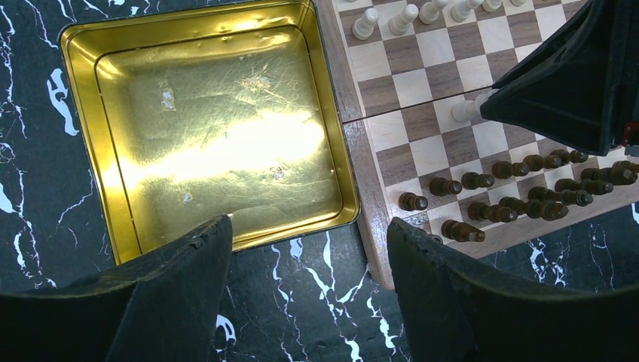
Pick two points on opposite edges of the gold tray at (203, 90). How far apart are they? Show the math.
Real size ≈ 18.1 cm
Opposite edges: (89, 153), (333, 97)
Size in pixels = √((333 - 89)² + (153 - 97)²) = 250 px
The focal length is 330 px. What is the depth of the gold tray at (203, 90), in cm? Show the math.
Depth = focal length × real size / size in pixels = 330 × 18.1 / 250 = 23.9 cm
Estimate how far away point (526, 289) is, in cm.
6.7
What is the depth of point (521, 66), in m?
0.216
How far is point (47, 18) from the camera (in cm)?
24.7
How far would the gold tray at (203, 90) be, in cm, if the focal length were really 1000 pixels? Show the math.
Depth = focal length × real size / size in pixels = 1000 × 18.1 / 250 = 72.4 cm
